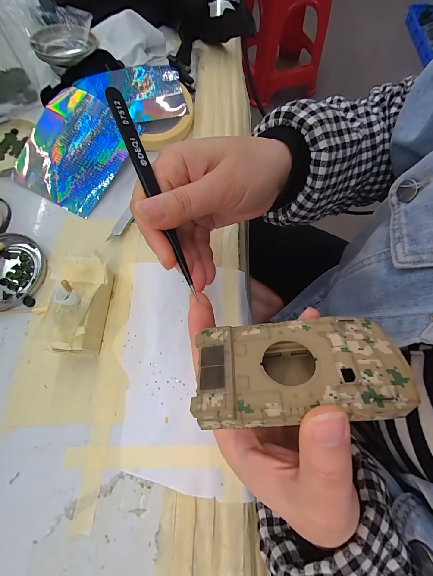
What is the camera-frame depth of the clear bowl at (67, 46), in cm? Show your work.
Edges: (30, 45), (97, 45)
Real size across the view ≈ 8.7 cm
Size in the image = 97 - 30 = 67 px
Focal length ≈ 260 px
Depth = focal length · real size / size in the image = 260 · 8.7 / 67 = 33.8 cm
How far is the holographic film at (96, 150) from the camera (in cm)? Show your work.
Edges: (168, 65), (44, 198)
Real size across the view ≈ 20.9 cm
Size in the image = √((168 - 44)² + (198 - 65)²) = 182 px
Depth = focal length · real size / size in the image = 260 · 20.9 / 182 = 29.9 cm
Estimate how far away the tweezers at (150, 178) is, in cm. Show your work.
Edges: (110, 86), (195, 295)
Real size across the view ≈ 13.8 cm
Size in the image = √((195 - 110)² + (295 - 86)²) = 226 px
Depth = focal length · real size / size in the image = 260 · 13.8 / 226 = 15.9 cm
